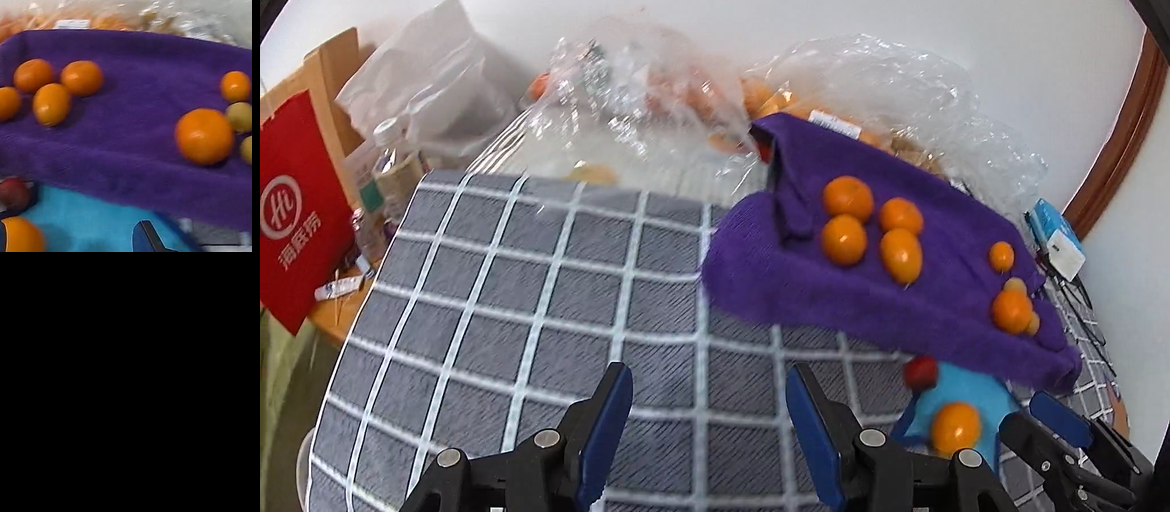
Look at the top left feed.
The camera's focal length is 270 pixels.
Which is further into the scene, the spot at pixel (121, 96) or the spot at pixel (31, 171)?
=> The spot at pixel (121, 96)
I need the actual distance from the spot at pixel (31, 171) to the red fruit at (12, 192), not the on-screen one.
=> 0.022 m
What distance separates the red fruit at (12, 192) from the camera?
=> 0.159 m
What is the depth value of the spot at pixel (231, 209)?
=> 0.151 m
